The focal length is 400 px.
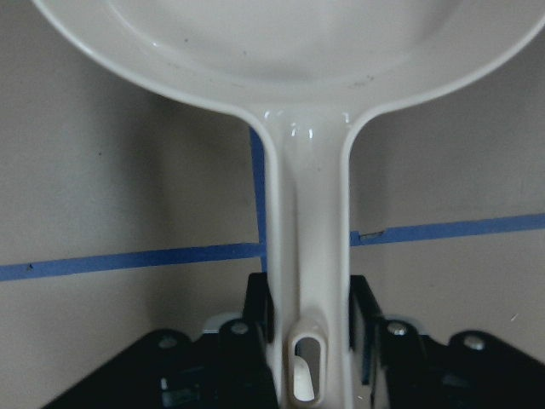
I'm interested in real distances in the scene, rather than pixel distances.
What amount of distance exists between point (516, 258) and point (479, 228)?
0.035m

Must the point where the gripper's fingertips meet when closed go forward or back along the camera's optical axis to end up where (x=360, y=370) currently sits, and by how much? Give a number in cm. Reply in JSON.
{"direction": "back", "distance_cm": 2.7}

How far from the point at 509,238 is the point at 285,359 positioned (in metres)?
0.168

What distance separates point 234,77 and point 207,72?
0.014 metres

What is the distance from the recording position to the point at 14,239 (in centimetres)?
22.8

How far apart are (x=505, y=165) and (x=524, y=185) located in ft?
0.060

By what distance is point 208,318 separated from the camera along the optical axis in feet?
0.819

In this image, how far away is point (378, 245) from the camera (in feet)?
0.791

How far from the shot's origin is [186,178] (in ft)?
0.729

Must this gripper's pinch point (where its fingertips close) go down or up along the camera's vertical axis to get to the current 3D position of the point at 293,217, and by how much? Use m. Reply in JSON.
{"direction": "up", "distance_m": 0.033}

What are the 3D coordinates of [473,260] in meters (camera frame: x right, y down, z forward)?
(0.121, 0.036, 0.248)

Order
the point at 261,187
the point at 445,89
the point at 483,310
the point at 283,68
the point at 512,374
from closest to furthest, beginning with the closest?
the point at 512,374 → the point at 445,89 → the point at 283,68 → the point at 261,187 → the point at 483,310

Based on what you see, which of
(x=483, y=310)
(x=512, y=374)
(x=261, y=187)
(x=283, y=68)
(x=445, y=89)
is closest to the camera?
(x=512, y=374)

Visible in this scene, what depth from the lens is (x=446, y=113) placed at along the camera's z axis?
0.219 meters

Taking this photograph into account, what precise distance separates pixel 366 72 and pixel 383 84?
0.095 ft

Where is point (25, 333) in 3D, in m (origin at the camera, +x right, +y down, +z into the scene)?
(-0.158, 0.081, 0.246)

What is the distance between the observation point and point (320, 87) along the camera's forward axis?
20.4 cm

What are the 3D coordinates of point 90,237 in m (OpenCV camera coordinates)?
(-0.109, 0.020, 0.230)

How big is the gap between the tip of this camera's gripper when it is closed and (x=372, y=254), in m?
0.095

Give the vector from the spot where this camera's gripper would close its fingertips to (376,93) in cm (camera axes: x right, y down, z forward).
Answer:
(3.0, -8.5, 0.9)

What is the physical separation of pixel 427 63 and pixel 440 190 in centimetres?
8.0

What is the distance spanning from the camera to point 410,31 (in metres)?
0.201

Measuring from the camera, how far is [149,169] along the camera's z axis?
0.720ft

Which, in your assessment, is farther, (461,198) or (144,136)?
(461,198)

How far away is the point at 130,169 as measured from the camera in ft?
0.718

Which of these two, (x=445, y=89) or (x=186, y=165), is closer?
(x=445, y=89)

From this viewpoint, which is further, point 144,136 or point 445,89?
point 144,136
